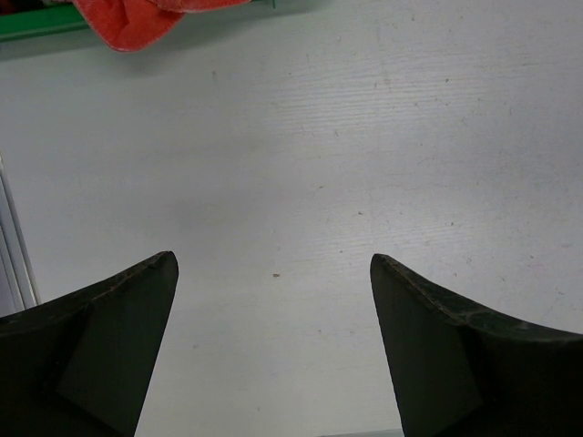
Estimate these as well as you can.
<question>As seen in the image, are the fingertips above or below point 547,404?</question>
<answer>In the image, the fingertips are above point 547,404.</answer>
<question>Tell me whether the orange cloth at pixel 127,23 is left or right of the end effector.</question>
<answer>Left, that's it.</answer>
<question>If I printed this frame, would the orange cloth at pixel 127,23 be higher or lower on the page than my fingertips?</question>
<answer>In the frame, the orange cloth at pixel 127,23 appears higher than the fingertips.</answer>
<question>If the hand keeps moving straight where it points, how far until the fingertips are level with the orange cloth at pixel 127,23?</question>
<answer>About 171 millimeters along the axis.</answer>
